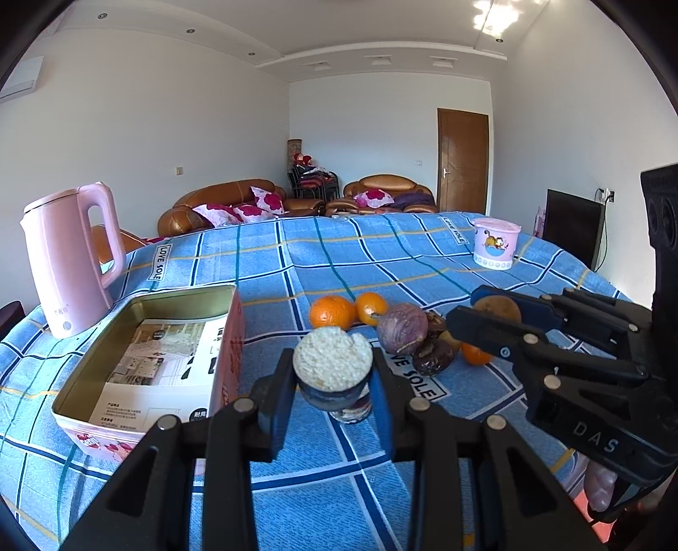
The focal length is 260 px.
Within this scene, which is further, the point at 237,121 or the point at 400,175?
the point at 400,175

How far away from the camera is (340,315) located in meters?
0.256

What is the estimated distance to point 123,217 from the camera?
171.9 centimetres

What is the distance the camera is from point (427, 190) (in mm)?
3546

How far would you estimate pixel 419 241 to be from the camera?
50.7 cm

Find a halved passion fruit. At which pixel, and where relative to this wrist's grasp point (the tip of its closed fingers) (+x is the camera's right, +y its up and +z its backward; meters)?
(332, 365), offset (0.001, 0.005, 0.029)

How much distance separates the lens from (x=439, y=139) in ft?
11.347

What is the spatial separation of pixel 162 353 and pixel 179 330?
42 millimetres

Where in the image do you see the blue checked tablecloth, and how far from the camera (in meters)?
(381, 254), 0.472 meters

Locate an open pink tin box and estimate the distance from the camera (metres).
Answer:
(148, 360), 0.220 metres

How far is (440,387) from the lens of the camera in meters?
0.194

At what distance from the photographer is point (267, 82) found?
10.293 ft

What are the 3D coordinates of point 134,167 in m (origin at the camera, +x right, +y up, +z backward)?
(-1.831, 1.141, -1.696)

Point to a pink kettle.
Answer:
(70, 262)

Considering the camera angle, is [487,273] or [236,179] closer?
[487,273]

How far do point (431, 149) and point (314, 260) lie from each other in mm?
4198

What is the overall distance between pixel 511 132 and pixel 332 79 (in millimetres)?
3076

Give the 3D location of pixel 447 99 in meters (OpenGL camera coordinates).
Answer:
(1.913, 3.135, -3.087)

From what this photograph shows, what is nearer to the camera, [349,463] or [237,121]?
[349,463]

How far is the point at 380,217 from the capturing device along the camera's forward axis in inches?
21.39

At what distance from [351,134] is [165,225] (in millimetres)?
3283

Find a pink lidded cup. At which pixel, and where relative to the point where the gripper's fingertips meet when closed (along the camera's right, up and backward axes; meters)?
(493, 243), offset (0.300, 0.120, -0.276)
